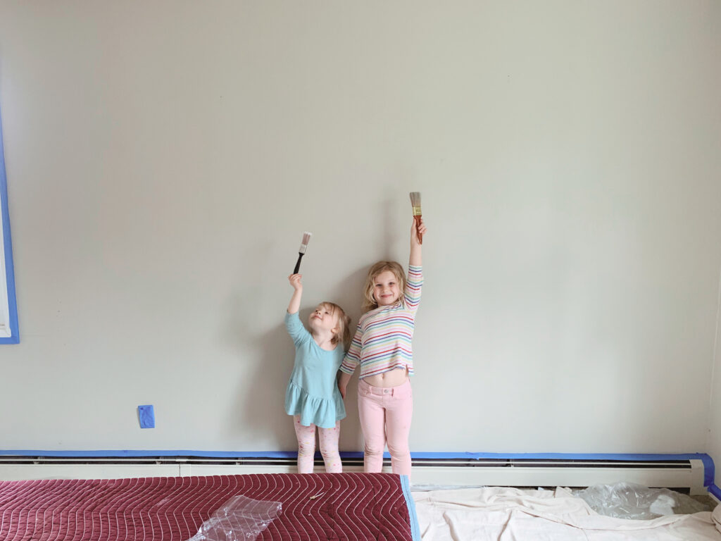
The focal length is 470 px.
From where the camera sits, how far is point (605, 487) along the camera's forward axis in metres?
1.97

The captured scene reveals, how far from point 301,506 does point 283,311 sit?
83 centimetres

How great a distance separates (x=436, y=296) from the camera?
1.95m

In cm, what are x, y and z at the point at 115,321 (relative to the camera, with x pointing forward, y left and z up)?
(204, 106, -22)

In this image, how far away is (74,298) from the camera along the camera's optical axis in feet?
6.68

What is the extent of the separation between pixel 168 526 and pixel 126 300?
1064 millimetres

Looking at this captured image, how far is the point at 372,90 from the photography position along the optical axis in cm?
187

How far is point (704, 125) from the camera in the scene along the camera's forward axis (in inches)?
72.5

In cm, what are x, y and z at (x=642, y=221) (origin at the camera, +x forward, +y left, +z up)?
(190, -114, 20)

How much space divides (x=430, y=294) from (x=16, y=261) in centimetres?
178

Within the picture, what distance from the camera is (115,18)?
1.89 metres

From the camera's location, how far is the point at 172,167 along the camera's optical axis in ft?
6.37

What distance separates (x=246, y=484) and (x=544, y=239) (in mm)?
1435

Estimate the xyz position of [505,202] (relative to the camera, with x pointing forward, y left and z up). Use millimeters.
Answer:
(1900, -588, 275)

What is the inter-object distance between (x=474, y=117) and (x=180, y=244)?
131cm

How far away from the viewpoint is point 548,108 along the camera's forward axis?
1855mm

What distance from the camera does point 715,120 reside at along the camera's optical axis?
1.84 meters

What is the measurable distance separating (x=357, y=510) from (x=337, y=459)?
67cm
